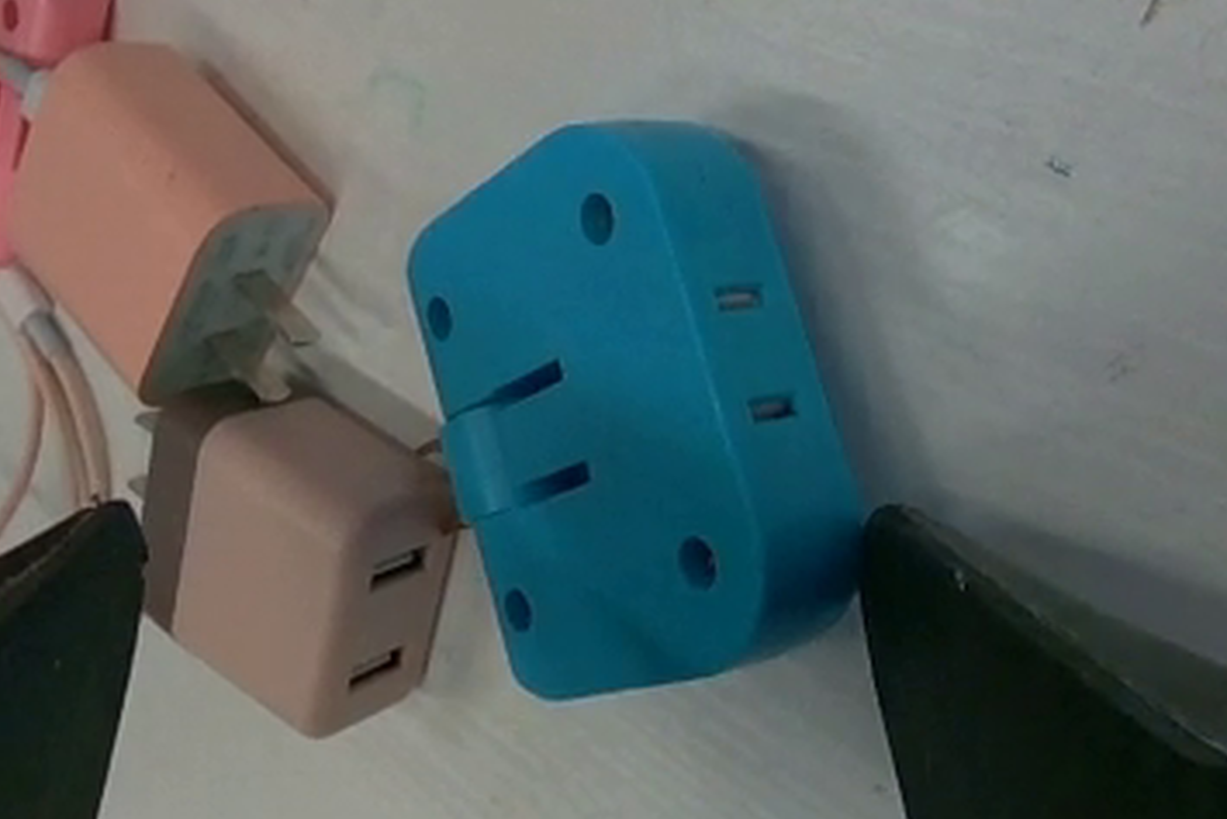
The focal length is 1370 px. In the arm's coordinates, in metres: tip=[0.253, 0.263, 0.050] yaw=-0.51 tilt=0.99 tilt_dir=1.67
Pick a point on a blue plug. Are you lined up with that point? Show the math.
Blue plug: at (658, 492)
Going straight down, the gripper lands at: (589, 516)
Gap right in the picture ≈ 0.011 m
Gap up in the picture ≈ 0.005 m
Picture right, in the arm's axes = (cos(yaw), sin(yaw)) = (cos(-0.51), sin(-0.51)) = (0.873, -0.488)
Picture up, in the arm's axes = (-sin(yaw), cos(yaw)) = (0.488, 0.873)
Move = gap right * picture right + gap up * picture up = 0.011 * (0.873, -0.488) + 0.005 * (0.488, 0.873) = (0.012, -0.001) m
Target = tip + move = (0.253, 0.263) + (0.012, -0.001) = (0.265, 0.262) m
Length of the move = sqrt(0.012^2 + (-0.001)^2) = 0.012 m
Lined up (within 0.02 m)? 0.012 < 0.02, so yes
